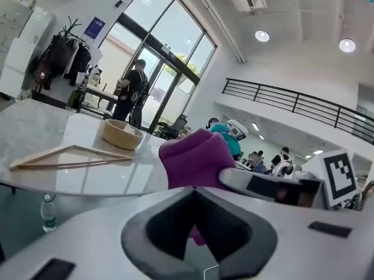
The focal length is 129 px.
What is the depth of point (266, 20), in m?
3.772
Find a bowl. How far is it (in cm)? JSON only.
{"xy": [123, 135], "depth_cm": 57.5}
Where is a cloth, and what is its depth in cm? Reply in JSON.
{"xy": [195, 158], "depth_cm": 18.1}
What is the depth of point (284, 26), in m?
3.563
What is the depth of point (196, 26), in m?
4.135
